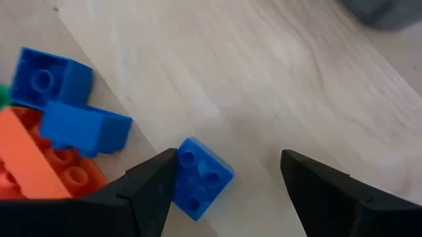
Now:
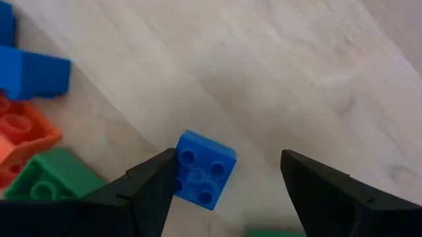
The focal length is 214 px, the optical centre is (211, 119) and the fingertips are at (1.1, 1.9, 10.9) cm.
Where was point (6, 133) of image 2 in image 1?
[67, 185]
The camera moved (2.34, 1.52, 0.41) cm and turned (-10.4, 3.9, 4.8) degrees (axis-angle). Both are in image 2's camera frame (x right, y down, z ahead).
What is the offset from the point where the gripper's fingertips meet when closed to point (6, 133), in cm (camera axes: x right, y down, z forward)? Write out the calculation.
Match in image 1: (67, 185)
Lens distortion: small
With the camera's turn undone = (67, 185) rotated by (10.4, -3.9, -4.8) degrees = (56, 159)
Parallax in x = 56 - 6 = 50 px
Pixels from centre = 56 - 211 = -155 px
Depth = (focal length · move right - pixels from centre · move ahead) / parallax = (214 · 2.34 - (-155) · 0.41) / 50 = (500.76 - (-63.55)) / 50 = 564.31 / 50 = 11.3 cm
Right of the camera ≈ -11.0 cm
Down from the camera ≈ 0.8 cm
From the fingertips = (right, down, depth) - fingertips = (-11.0, 0.8, 11.3) - (1.1, 1.9, 10.9) = (-12.1, -1.1, 0.4) cm
Between the fingers? no
